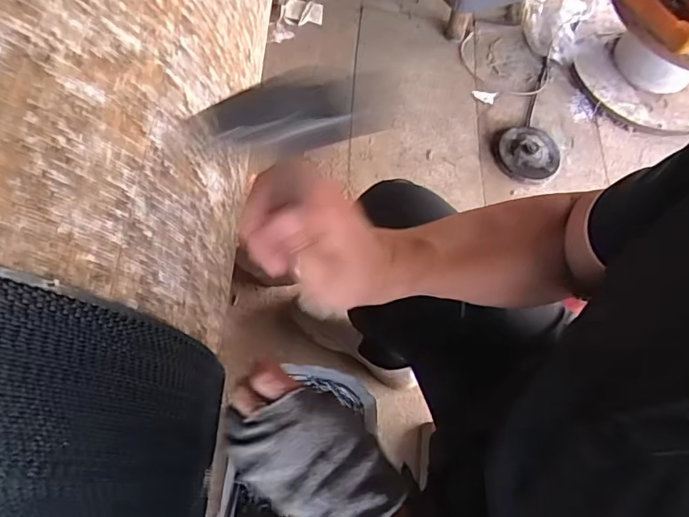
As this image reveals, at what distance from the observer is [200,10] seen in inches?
19.83

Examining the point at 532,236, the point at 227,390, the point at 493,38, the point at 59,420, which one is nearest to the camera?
the point at 59,420

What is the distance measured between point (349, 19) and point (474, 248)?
1088 mm

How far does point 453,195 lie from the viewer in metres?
1.11

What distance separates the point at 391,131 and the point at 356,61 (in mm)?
259

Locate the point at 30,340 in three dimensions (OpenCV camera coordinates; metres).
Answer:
(-0.187, 0.048, 0.306)

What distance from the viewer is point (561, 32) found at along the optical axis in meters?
1.29

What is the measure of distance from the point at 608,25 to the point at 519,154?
1.591 feet

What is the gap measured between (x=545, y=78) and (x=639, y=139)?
265 millimetres

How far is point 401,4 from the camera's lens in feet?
4.45

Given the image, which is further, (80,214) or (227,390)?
(227,390)

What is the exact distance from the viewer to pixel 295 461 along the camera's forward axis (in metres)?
0.35

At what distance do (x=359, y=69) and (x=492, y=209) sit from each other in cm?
95.4

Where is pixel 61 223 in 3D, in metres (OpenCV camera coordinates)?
(-0.187, -0.023, 0.340)

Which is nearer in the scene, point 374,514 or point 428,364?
point 374,514

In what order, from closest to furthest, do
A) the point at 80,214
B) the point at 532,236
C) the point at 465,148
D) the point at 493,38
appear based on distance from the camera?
the point at 80,214 → the point at 532,236 → the point at 465,148 → the point at 493,38

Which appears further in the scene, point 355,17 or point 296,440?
point 355,17

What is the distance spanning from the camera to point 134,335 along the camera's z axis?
0.37m

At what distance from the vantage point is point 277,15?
4.164ft

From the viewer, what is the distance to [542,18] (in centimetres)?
131.7

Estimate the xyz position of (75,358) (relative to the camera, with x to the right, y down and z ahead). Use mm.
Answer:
(-170, 63, 326)

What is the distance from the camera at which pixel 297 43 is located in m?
1.27

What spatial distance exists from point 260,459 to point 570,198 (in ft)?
1.12
